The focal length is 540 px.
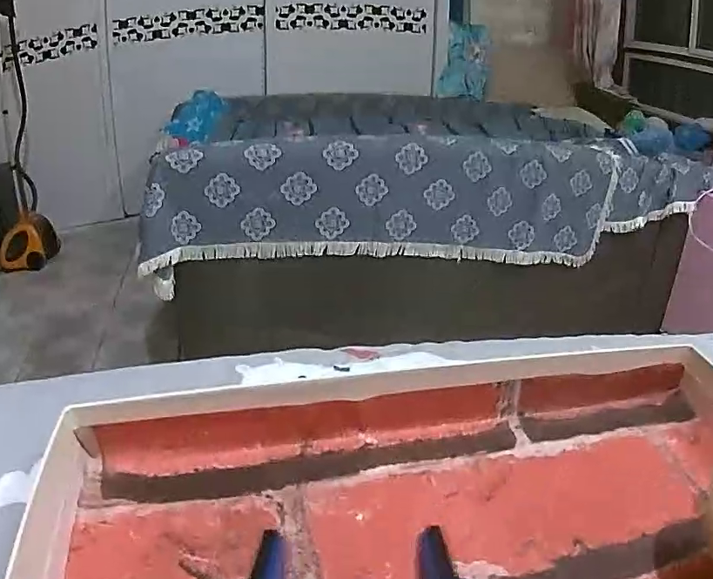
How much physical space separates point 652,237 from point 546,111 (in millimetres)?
1707

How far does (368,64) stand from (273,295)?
224.5 cm

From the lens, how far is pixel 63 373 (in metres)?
1.600

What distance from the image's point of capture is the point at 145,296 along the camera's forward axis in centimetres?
212.4

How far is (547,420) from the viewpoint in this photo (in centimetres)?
25.0

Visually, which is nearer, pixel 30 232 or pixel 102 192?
pixel 30 232

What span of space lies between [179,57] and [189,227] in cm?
210.5

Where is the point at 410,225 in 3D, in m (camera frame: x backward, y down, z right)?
(-1.356, -0.164, 0.136)

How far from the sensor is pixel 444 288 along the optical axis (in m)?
1.452

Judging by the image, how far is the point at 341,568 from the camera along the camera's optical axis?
17.1 cm

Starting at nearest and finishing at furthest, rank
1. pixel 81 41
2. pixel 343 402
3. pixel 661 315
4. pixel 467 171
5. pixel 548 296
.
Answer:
1. pixel 343 402
2. pixel 467 171
3. pixel 548 296
4. pixel 661 315
5. pixel 81 41

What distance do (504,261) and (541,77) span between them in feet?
7.816

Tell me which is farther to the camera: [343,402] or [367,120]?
[367,120]

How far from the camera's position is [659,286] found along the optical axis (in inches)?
65.20

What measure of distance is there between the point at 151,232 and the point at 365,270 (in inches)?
21.18

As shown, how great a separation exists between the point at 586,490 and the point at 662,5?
3.469 meters

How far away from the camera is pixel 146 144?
9.645 feet

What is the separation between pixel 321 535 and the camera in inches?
7.31

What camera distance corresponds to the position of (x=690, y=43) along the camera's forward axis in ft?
7.773

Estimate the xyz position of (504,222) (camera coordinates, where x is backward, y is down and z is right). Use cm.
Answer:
(-141.2, -19.1, 39.6)

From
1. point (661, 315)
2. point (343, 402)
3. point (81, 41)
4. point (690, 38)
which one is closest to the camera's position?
point (343, 402)

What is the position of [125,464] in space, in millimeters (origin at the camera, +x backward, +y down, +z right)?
(-215, 75, -104)

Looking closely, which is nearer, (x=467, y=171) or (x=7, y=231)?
(x=467, y=171)
